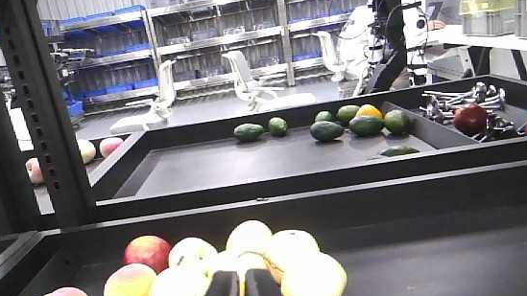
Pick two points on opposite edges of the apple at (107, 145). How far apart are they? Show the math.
Physical size ≈ 8.2 cm
Opposite edges: (99, 153), (117, 137)
Size in the image = √((117 - 99)² + (153 - 137)²) = 24 px
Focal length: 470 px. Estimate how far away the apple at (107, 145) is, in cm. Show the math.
Distance from the camera = focal length · physical size / size in the image = 470 · 8.2 / 24 = 160.6 cm
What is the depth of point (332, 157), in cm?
122.4
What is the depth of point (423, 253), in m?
0.707
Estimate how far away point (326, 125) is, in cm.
136.8
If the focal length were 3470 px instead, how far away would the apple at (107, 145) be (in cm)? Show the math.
Distance from the camera = focal length · physical size / size in the image = 3470 · 8.2 / 24 = 1185.6 cm
